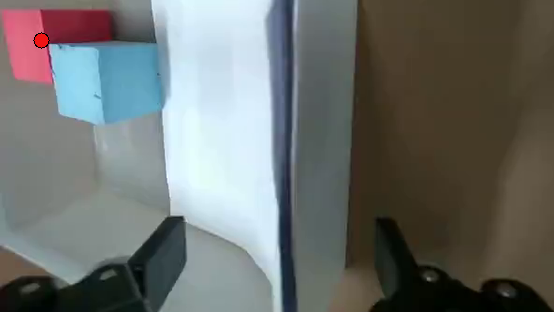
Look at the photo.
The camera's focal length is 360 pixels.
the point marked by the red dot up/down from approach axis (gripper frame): up: 8.8 cm
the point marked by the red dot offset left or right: left: 20.7 cm
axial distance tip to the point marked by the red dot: 14.7 cm
